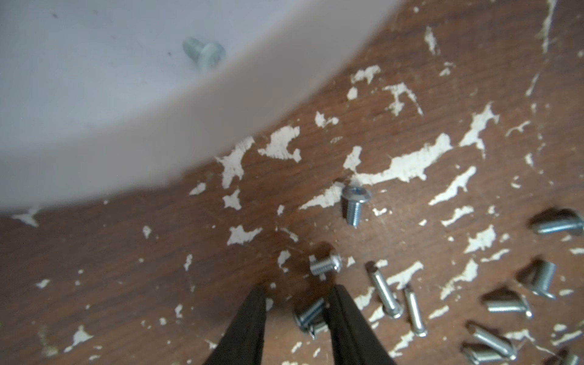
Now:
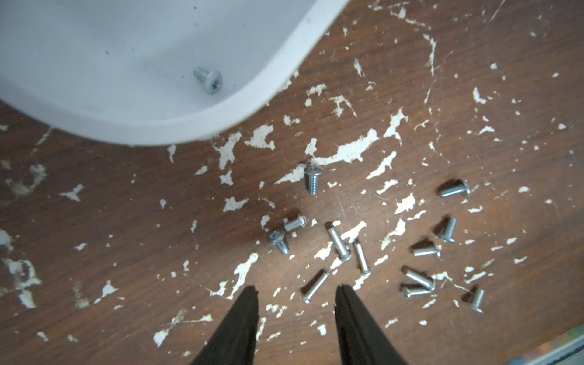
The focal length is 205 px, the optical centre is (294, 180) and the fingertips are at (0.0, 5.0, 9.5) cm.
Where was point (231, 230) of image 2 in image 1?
[238, 269]
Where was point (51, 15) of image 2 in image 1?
out of view
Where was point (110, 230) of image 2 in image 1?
[79, 264]
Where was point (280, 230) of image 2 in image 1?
[304, 271]
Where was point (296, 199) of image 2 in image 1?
[327, 231]
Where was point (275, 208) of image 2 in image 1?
[299, 242]
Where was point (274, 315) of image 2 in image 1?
out of view
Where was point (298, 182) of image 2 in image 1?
[332, 208]
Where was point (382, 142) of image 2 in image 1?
[457, 153]
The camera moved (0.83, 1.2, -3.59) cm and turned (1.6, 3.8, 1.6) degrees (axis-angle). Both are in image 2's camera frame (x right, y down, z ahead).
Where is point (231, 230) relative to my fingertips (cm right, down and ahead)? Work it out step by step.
Match in image 1: (238, 269)
Lens distortion: small
Corrected for the turn = (238, 269) rotated by (-1.6, -3.8, -1.6) degrees = (225, 280)
Shift in y = 280 − 230 = 50 px
Pixels from centre = 280 − 180 = 100 px
Depth = (focal length × move down − pixels from centre × move ahead) / shift = (205 × 1.2 − 100 × (-3.59)) / 50 = (246 − (-359)) / 50 = 605 / 50 = 12.1 cm
Right of the camera ≈ -3.7 cm
Down from the camera ≈ 2.8 cm
Offset = (right, down, depth) − fingertips = (-3.7, 2.8, 12.1) − (0.0, 5.0, 9.5) = (-3.7, -2.2, 2.6) cm
If I closed now, would that point be between the fingertips? no
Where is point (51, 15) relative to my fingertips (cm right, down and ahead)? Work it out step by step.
Match in image 1: out of view, so can't triangulate
Depth ≈ 8.6 cm
Right of the camera ≈ -10.3 cm
Down from the camera ≈ -6.5 cm
Offset = (right, down, depth) − fingertips = (-10.3, -6.5, 8.6) − (0.0, 5.0, 9.5) = (-10.3, -11.5, -0.9) cm
If I closed now, would that point be between the fingertips? no
